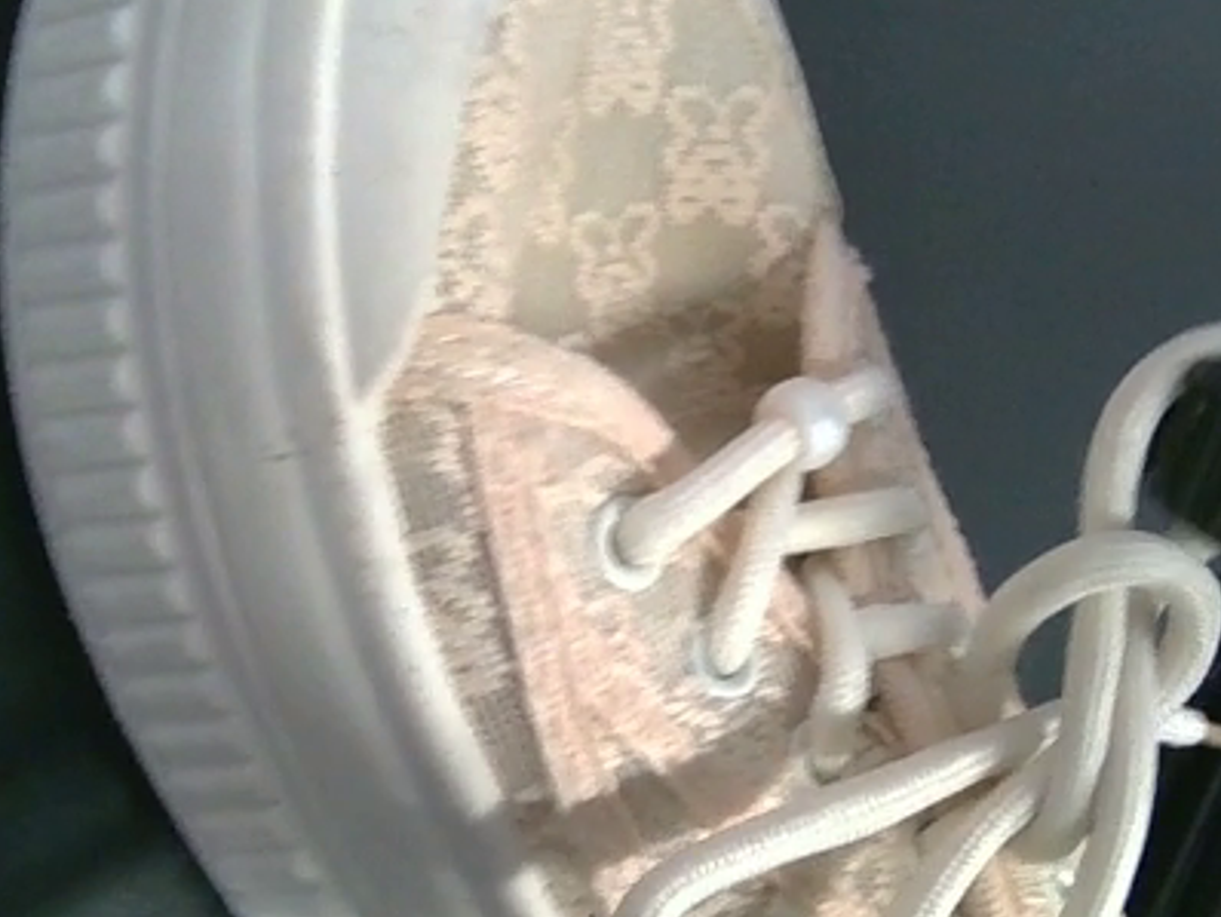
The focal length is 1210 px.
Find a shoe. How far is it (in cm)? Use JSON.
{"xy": [513, 556], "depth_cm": 10.5}
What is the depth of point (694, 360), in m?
0.15
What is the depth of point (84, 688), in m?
0.12
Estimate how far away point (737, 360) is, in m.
0.15
